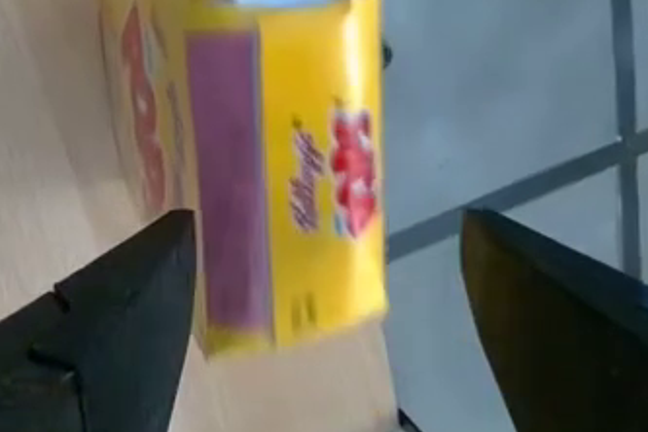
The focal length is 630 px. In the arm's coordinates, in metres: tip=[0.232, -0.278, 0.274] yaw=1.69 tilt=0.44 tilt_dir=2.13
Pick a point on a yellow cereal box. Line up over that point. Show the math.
Yellow cereal box: pixel (240, 39)
Going straight down, the gripper lands at: (322, 222)
Error right in the image: about -0.015 m
Error up in the image: about 0.033 m
Image right, in the arm's axes = (cos(yaw), sin(yaw)) = (cos(1.69), sin(1.69)) = (-0.119, 0.993)
Image up, in the arm's axes = (-sin(yaw), cos(yaw)) = (-0.993, -0.119)
Move = error right * image right + error up * image up = -0.015 * (-0.119, 0.993) + 0.033 * (-0.993, -0.119) = (-0.031, -0.019) m
New position = tip + move = (0.232, -0.278) + (-0.031, -0.019) = (0.201, -0.297) m
Length of the move = sqrt((-0.031)^2 + (-0.019)^2) = 0.036 m
Lined up before moving (within 0.02 m)? 0.036 >= 0.02, so no
